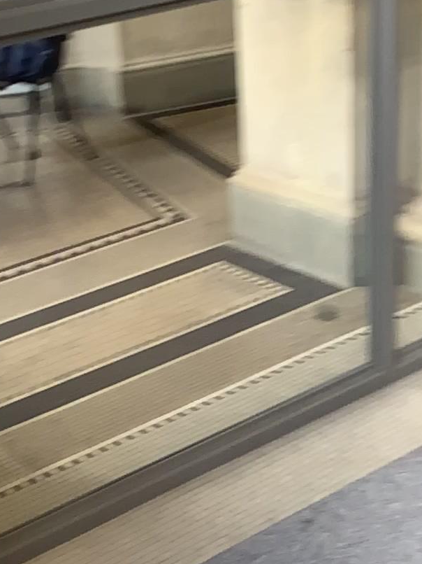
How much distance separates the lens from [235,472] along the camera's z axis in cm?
268

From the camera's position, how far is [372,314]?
9.82ft

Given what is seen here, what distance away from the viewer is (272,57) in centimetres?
374

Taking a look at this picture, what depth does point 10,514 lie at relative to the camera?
252 cm

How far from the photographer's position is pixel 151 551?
243 cm

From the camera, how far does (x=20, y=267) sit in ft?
13.3

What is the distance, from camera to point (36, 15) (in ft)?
6.85

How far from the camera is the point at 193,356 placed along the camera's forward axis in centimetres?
329

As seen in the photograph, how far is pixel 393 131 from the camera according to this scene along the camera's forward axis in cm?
285
